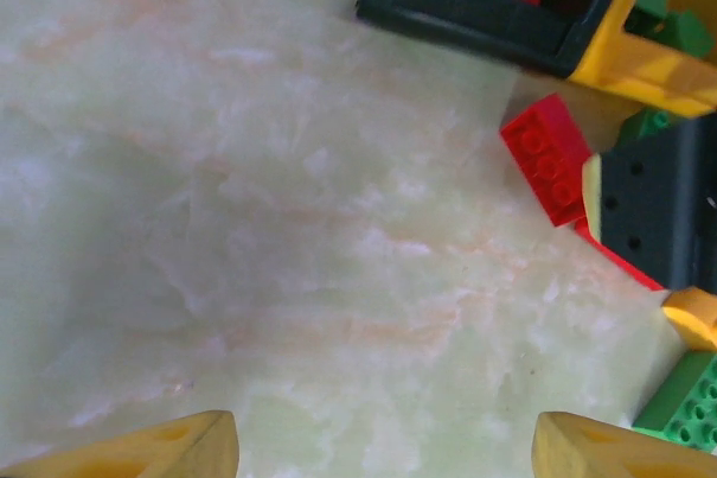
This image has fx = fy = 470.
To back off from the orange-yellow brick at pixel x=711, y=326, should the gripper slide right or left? left
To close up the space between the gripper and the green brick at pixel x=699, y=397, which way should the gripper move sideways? right
